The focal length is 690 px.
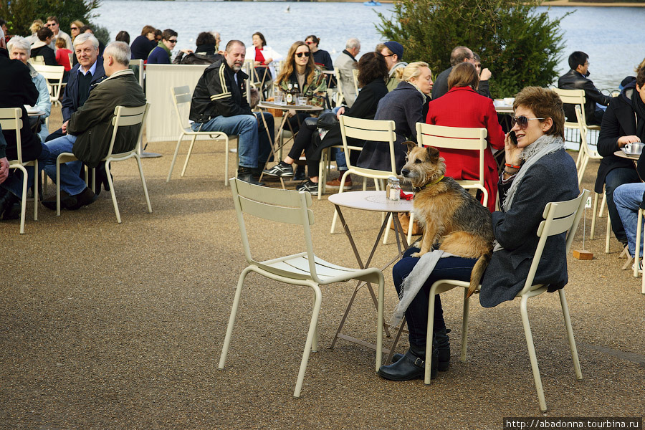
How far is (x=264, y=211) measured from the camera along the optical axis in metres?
3.15

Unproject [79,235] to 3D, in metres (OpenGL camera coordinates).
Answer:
(-2.03, -0.17, -5.77)

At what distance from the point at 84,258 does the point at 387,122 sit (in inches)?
102

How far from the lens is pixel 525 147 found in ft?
10.5

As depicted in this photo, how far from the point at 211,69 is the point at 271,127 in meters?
1.19

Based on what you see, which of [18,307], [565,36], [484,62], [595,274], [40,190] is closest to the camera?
[18,307]

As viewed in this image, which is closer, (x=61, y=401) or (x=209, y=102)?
(x=61, y=401)

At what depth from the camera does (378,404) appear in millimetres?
3068

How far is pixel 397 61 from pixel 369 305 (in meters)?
4.82

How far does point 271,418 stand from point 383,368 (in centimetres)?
67

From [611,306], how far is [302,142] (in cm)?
406

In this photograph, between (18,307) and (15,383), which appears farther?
(18,307)

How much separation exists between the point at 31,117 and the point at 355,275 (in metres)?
4.77

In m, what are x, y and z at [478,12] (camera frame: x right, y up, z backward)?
(2.34, 3.04, -10.34)

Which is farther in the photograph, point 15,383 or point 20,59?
point 20,59

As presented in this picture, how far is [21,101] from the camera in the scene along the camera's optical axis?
595 centimetres

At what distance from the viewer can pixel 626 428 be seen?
9.53ft

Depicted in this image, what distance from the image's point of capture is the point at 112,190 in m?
6.05

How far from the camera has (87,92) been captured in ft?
22.7

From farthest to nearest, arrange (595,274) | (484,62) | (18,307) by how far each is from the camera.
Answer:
(484,62)
(595,274)
(18,307)

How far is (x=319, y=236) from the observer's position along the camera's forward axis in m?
5.98

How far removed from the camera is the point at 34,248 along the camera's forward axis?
5.37 meters

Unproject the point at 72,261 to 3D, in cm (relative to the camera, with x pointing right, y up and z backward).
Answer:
(-185, -34, -510)
